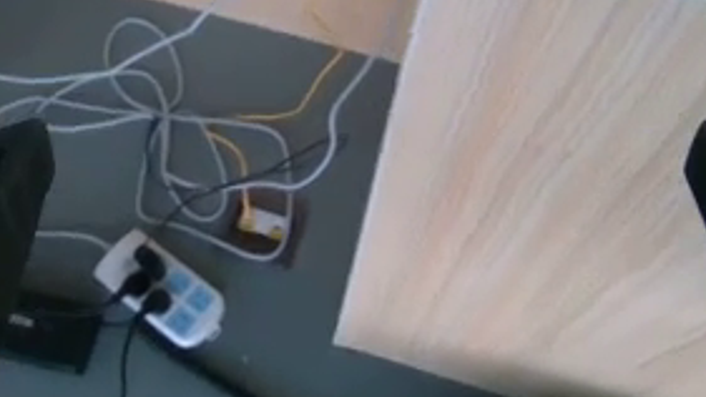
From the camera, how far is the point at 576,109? I'd estimate 19.6 inches.
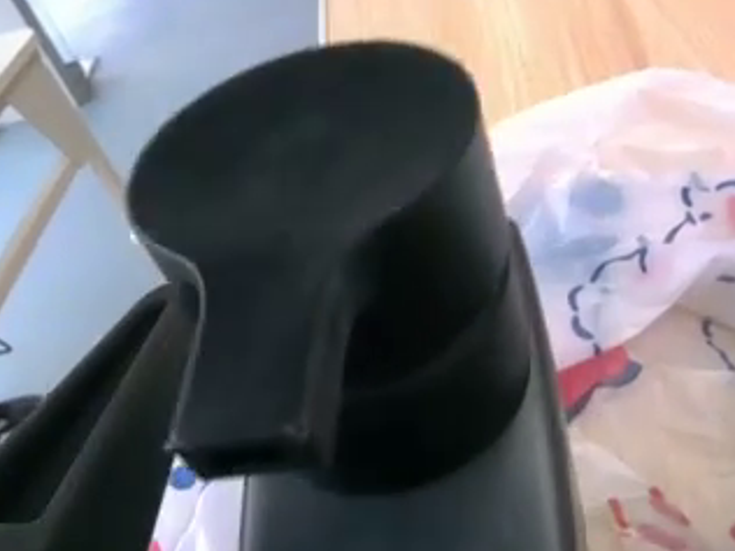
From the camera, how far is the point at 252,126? I'd estimate 2.8 inches.
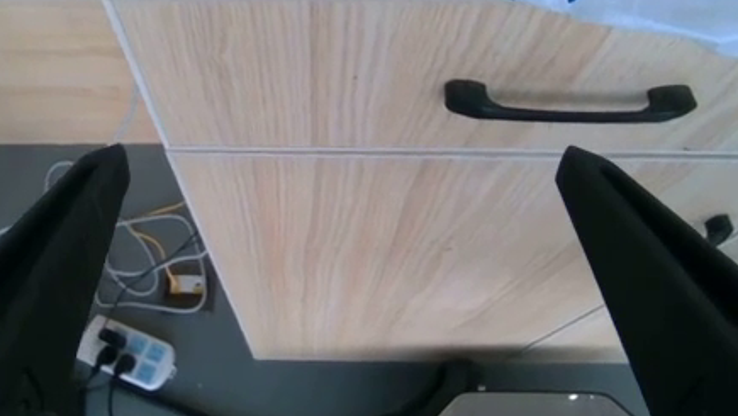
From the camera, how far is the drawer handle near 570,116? I'd estimate 11.8 inches.
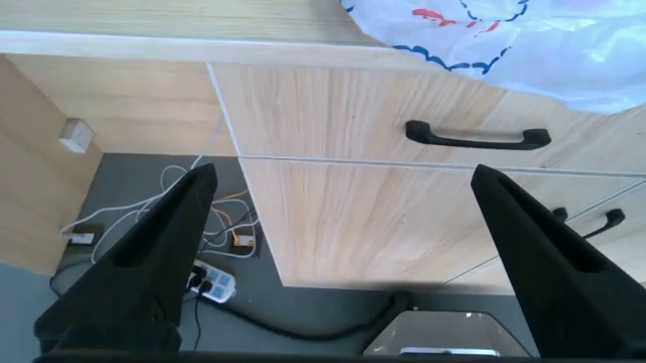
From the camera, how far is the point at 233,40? I'd estimate 8.6 inches.
